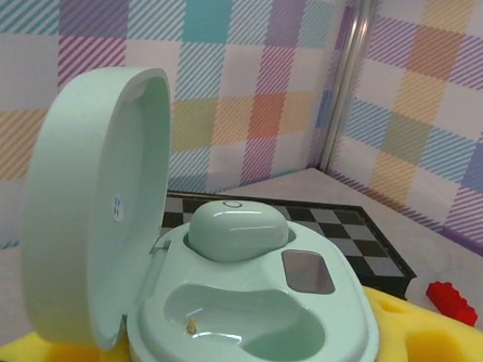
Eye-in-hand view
Which horizontal direction does the lid seen at [95, 193] take toward the seated earbud seen at [230, 231] in this image, right or left?

Right

Against the charging case seen at [271, 332], is the lid seen at [95, 193] down or up in the picture?

Up

The seated earbud seen at [230, 231] needs to end up where the charging case seen at [271, 332] is; how far left/right, up/down and forward/back should it go by the camera's axes? I need it in inches.

Right 0.3 inches / down 0.5 inches / back 0.6 inches

